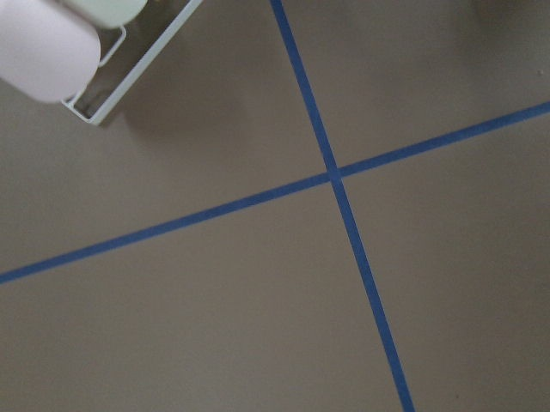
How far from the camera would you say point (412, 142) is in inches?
14.27

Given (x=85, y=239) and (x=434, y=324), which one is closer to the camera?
(x=434, y=324)

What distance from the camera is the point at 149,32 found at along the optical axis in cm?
38.0

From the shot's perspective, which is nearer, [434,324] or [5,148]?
[434,324]

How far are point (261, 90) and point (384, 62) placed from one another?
11.5 cm

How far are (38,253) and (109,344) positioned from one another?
0.112 m

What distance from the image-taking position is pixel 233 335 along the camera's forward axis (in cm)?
37.0

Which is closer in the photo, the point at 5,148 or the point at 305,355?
the point at 305,355

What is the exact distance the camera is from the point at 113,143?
0.383 metres

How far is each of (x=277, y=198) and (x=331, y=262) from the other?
0.077 metres

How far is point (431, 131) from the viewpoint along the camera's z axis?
361 millimetres

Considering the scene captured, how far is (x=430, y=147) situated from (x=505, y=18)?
13.4cm

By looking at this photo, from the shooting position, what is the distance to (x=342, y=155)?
14.44 inches

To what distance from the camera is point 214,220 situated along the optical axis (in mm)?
374

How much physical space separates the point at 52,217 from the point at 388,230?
319 mm

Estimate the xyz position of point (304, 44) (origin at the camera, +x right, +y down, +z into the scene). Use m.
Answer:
(0.027, -0.153, 0.372)

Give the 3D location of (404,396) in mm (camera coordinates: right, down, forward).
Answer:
(115, 169, 358)

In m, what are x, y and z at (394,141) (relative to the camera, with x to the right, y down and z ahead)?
(0.109, -0.061, 0.363)

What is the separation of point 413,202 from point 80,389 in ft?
1.176

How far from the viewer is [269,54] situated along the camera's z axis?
374mm

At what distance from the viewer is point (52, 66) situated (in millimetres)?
285
